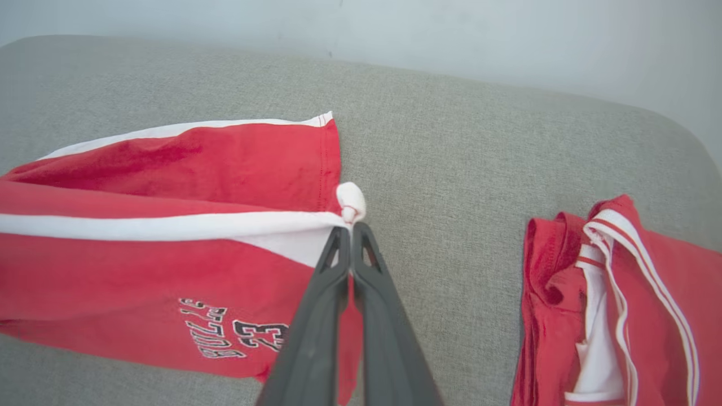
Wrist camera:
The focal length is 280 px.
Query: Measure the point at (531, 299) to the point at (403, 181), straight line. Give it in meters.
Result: It's about 0.135 meters.
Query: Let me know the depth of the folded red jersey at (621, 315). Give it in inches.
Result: It's 6.5 inches away.
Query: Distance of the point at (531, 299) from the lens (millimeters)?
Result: I'd estimate 193 millimeters.
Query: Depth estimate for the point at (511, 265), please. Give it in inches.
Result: Close to 8.4 inches.
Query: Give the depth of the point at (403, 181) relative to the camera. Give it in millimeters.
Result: Estimated at 248 millimeters.
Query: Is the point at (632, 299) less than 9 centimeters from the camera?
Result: No.
